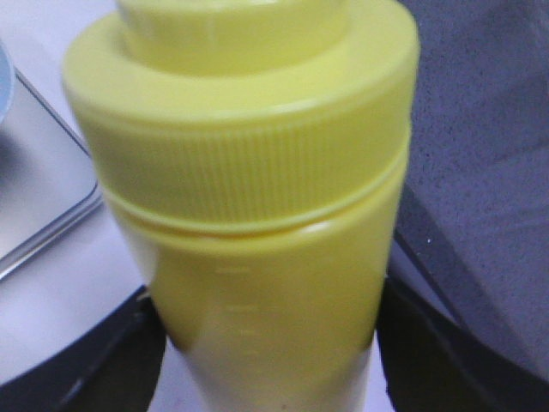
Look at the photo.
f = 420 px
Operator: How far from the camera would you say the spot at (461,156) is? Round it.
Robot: The camera is 17 inches from the spot at (461,156).
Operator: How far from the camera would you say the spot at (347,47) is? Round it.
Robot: The camera is 3 inches from the spot at (347,47).
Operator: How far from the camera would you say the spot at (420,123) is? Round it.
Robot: The camera is 15 inches from the spot at (420,123).
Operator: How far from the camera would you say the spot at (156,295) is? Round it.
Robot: The camera is 4 inches from the spot at (156,295).
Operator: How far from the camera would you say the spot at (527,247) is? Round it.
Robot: The camera is 18 inches from the spot at (527,247).
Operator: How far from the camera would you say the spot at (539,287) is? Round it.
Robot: The camera is 18 inches from the spot at (539,287).
